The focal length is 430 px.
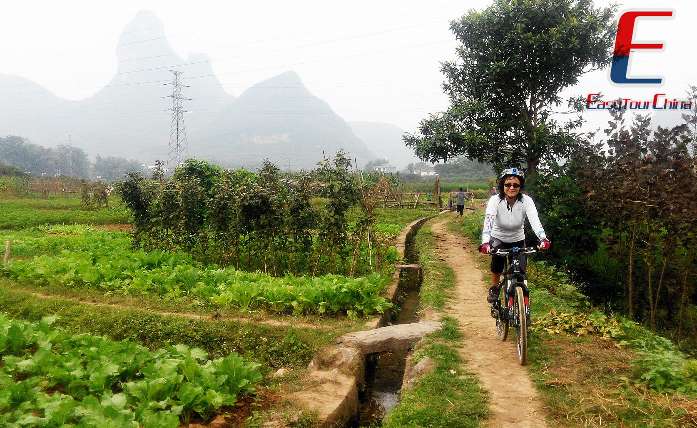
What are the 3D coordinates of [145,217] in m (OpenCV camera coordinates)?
(-4.52, 0.08, 9.54)

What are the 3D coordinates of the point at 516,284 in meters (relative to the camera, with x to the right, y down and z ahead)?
(1.68, 0.70, 4.30)

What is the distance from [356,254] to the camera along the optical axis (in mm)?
7752

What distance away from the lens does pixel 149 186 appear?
9.42 metres

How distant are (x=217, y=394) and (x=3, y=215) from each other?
20536 millimetres

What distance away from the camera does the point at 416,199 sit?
1174 inches

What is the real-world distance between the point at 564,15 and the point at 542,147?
2.97 meters

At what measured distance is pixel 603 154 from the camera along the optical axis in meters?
8.37

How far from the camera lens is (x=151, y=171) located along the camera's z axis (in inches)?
393

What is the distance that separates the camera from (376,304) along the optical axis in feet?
20.0

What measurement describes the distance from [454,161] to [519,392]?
73481mm

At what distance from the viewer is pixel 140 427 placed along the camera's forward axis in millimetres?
2892

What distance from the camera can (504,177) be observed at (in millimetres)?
4519

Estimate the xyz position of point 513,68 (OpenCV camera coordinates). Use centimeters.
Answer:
(383, -337, 1000)

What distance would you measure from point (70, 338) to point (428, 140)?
883 cm

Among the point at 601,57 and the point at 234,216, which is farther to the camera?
the point at 601,57

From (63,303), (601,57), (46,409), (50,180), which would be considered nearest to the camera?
(46,409)

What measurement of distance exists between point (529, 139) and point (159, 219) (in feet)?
27.7

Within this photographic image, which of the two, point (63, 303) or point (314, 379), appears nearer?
point (314, 379)

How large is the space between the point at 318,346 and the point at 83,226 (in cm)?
1451

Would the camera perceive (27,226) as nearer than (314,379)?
No

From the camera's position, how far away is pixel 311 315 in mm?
5922

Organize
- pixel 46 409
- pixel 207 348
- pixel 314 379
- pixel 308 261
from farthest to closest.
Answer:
pixel 308 261 → pixel 207 348 → pixel 314 379 → pixel 46 409
